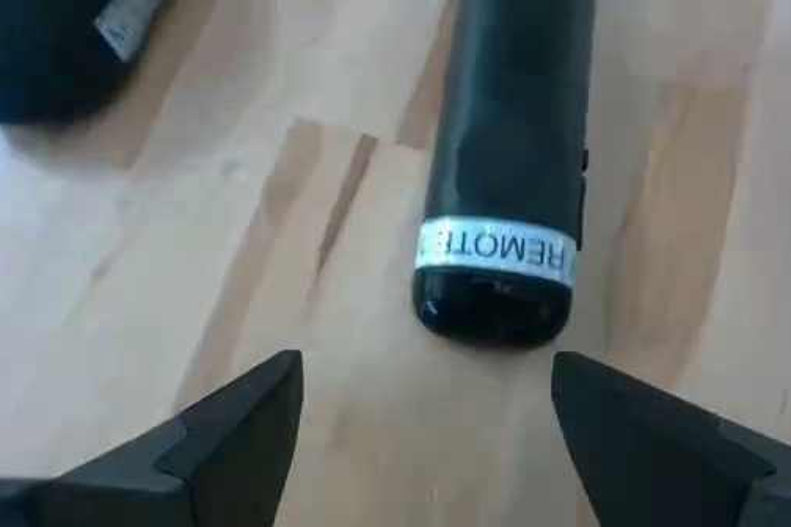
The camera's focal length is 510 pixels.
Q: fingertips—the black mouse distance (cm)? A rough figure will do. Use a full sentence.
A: The gap from the gripper tips to the black mouse is around 14 centimeters.
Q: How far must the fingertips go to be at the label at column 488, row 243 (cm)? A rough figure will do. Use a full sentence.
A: From the fingertips, the distance to the label at column 488, row 243 comes to 4 centimeters.
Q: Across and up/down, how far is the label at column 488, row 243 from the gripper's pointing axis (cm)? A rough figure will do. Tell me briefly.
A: You'd move 2 centimeters right and 2 centimeters up.
